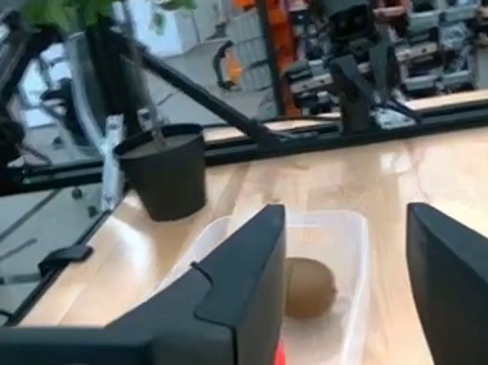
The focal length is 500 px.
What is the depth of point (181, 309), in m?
0.06
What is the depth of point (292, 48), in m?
2.56
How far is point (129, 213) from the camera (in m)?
0.66
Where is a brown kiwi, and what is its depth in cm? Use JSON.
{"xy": [310, 279], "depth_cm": 39.6}
